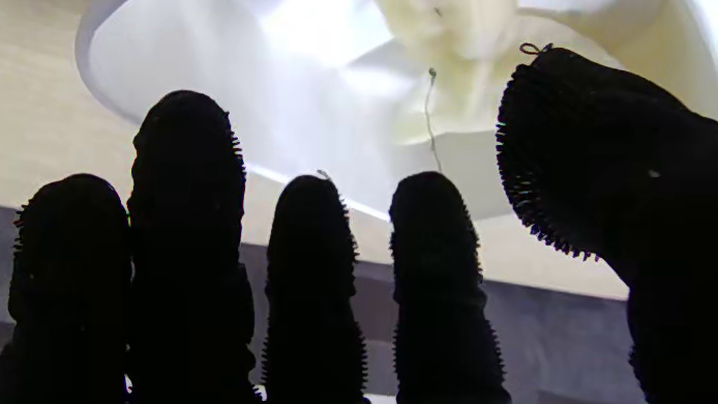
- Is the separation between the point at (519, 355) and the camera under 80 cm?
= yep
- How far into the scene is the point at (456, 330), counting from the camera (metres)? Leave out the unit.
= 0.116
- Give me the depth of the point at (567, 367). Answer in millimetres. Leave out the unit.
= 635
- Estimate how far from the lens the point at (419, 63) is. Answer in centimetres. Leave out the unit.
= 20.1
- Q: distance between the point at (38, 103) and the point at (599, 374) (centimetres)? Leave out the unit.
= 64.3
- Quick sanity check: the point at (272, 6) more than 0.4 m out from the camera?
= nope
